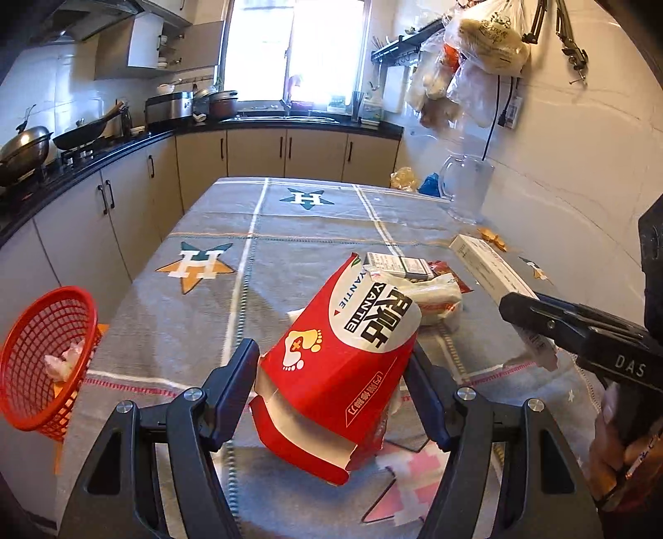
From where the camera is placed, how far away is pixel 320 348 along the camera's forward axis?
0.097m

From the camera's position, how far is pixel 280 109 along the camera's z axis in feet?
5.288

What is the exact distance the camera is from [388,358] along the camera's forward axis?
9.2cm

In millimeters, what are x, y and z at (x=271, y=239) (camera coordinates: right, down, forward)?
(-83, -51, 351)

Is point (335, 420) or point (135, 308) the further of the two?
point (135, 308)

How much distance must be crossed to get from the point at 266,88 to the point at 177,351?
211.6 cm

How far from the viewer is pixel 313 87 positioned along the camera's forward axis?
1607 millimetres

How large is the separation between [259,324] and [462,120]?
1.060 m

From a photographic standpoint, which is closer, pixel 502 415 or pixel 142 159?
pixel 502 415

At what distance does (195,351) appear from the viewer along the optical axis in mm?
191

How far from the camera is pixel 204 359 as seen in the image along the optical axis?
0.187 meters

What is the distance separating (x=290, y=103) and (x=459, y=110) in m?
1.281

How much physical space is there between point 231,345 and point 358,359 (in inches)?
6.01

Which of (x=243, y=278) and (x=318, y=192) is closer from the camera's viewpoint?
(x=243, y=278)

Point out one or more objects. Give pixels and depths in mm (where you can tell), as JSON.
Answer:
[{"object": "small grey box", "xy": [398, 265], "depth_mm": 276}, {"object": "torn red-and-white carton", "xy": [344, 344], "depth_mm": 94}, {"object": "red mesh basket", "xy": [42, 365]}, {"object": "grey tablecloth", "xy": [216, 232], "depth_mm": 347}, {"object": "white box", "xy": [489, 270], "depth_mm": 146}]

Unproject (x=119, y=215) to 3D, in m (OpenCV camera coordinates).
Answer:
(-0.927, -0.267, 0.815)

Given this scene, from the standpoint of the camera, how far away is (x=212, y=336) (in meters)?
0.208

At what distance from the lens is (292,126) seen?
1310mm
